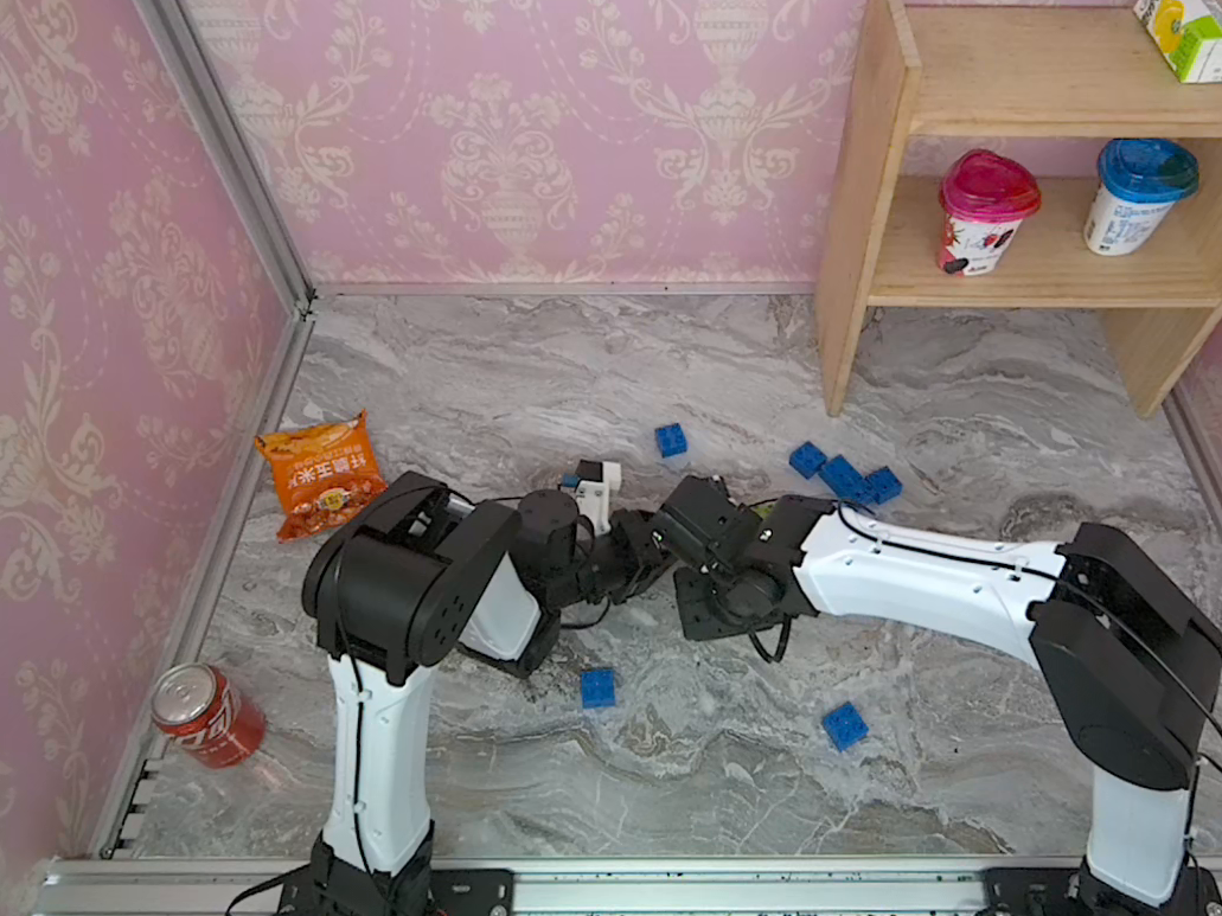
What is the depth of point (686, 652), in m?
0.906
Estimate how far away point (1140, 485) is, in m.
1.028
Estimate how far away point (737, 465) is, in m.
1.050
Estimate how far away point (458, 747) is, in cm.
84.7
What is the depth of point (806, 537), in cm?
63.4
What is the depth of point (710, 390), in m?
1.123
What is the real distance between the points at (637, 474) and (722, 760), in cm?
33.1
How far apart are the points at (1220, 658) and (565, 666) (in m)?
0.591
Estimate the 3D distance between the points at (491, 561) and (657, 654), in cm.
36.3
